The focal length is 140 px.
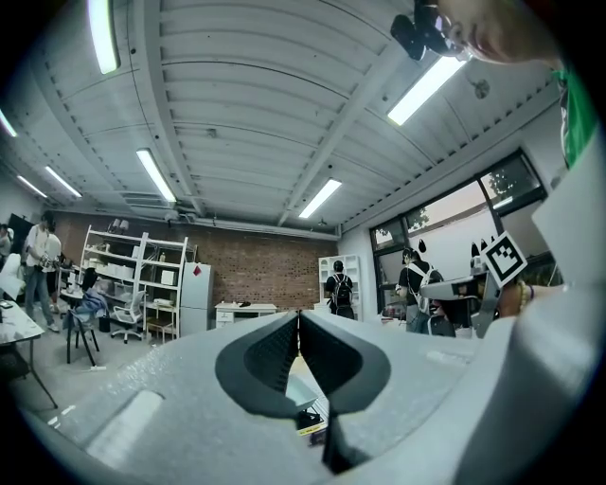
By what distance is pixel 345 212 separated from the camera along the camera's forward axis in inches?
137.40

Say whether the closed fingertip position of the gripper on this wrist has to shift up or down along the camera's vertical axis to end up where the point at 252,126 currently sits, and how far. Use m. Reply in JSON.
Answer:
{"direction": "up", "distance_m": 1.395}

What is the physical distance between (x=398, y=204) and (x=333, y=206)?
1396 mm

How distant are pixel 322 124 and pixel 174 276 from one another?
3.465m

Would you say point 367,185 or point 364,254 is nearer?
point 367,185

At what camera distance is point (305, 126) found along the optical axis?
142.1 centimetres

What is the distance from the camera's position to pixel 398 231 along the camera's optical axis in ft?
9.697

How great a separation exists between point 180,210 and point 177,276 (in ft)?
4.833

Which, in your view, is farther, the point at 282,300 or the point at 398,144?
the point at 282,300

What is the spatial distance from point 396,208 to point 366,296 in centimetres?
214.8

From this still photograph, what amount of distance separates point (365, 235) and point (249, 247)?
9.743ft

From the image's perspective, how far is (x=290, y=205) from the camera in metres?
2.789

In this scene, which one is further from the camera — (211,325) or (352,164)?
(211,325)

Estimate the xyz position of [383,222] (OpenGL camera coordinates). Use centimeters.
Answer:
(211.8, 46.2, -335.7)

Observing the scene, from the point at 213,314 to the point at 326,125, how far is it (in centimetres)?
391.1

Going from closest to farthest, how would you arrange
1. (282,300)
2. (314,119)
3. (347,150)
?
(314,119), (347,150), (282,300)

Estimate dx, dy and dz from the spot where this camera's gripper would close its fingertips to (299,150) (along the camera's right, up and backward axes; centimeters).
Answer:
(-1.3, 127.8, -165.2)

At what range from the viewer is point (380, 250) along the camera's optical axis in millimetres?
3336

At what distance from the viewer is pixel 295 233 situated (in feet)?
12.253

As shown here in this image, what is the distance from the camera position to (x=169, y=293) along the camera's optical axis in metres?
2.244

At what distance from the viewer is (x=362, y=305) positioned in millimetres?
3226

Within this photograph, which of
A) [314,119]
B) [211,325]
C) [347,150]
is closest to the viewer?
[314,119]

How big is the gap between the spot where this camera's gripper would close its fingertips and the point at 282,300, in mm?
3668

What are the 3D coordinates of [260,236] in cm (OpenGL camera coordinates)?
(-102.4, 10.0, -366.5)

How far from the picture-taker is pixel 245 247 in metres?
3.437

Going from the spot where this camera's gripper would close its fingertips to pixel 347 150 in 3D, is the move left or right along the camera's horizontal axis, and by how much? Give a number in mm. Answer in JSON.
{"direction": "right", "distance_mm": 650}

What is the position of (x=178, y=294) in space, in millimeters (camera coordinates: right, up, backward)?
(-2245, -1000, -2091)
